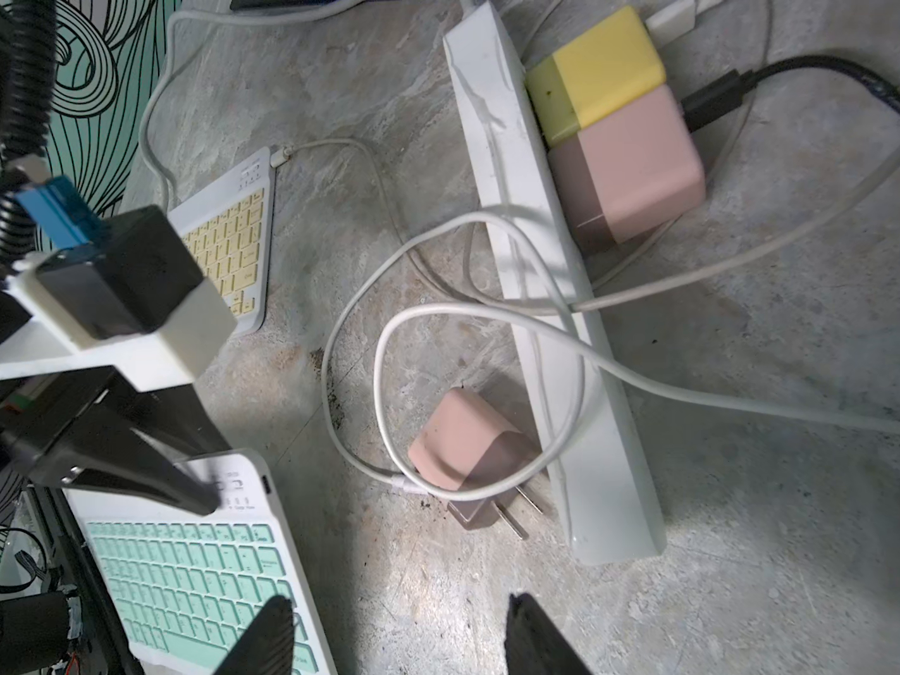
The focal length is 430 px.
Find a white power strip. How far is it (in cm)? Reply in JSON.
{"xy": [604, 494], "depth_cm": 13.1}
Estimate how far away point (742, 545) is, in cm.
14.1
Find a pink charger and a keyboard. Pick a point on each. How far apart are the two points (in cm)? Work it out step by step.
Pink charger: at (626, 167), depth ≈ 15.8 cm
Keyboard: at (191, 573), depth ≈ 26.8 cm
Offset in the image plane ≈ 28.4 cm
Depth offset = 26.8 - 15.8 = 11.0 cm
Straight-line distance = √(offset in the image plane² + depth offset²) = √(28.4² + 11.0²) = 30.5 cm
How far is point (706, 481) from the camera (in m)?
0.15
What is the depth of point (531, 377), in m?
0.15
